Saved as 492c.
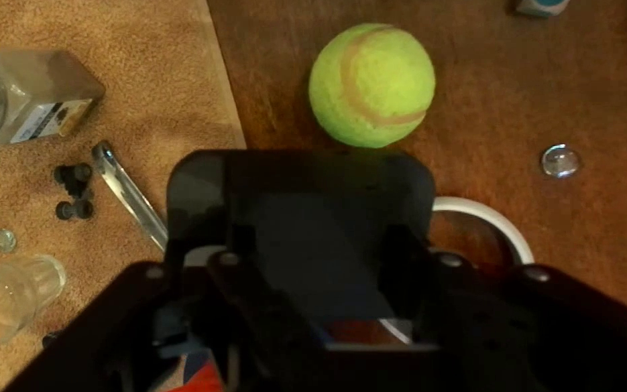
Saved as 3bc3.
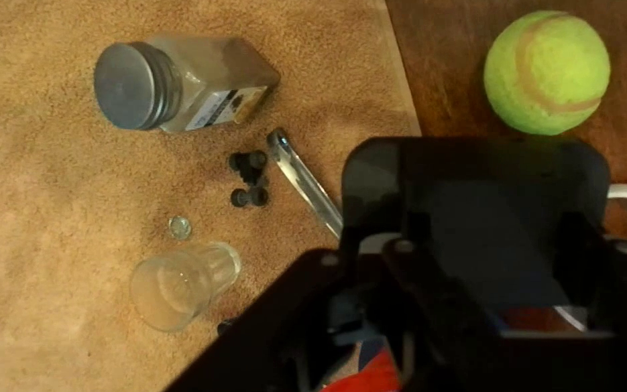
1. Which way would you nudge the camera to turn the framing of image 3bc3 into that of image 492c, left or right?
Right.
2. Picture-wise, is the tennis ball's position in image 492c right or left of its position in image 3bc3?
Left.
